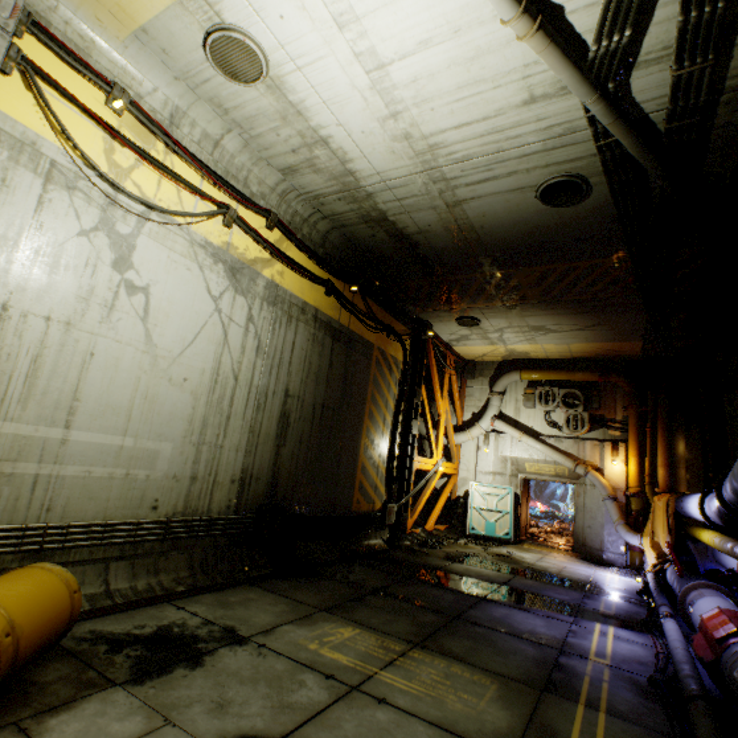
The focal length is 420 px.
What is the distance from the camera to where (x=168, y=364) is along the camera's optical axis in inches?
253

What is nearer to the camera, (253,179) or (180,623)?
(180,623)

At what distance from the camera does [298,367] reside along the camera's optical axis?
8964mm

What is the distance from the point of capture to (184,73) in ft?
19.8

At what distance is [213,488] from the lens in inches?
281

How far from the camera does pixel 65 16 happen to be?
17.0 ft

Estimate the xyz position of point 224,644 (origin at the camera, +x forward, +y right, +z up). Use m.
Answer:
(4.69, -1.59, -3.04)

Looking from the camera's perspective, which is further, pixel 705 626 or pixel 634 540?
pixel 634 540

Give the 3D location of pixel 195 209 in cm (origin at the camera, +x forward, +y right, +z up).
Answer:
(681, -279, 256)

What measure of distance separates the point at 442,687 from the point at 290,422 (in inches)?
214

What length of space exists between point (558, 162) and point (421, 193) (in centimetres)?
237

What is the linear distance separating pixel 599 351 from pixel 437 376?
19.2ft

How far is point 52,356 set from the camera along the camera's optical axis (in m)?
5.12

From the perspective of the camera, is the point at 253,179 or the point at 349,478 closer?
the point at 253,179

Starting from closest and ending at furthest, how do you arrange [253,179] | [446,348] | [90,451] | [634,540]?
[90,451] < [253,179] < [634,540] < [446,348]

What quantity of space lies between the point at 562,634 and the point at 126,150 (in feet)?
31.4

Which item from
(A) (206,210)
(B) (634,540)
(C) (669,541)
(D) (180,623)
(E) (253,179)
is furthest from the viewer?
(B) (634,540)

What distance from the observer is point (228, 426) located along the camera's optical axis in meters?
7.38

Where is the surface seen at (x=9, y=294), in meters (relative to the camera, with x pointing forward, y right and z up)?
(4.78, -4.03, 0.84)

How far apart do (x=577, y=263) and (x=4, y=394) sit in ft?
34.0

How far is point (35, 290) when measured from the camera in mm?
4978

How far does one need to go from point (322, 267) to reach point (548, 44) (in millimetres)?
5921

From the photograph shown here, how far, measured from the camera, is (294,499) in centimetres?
886
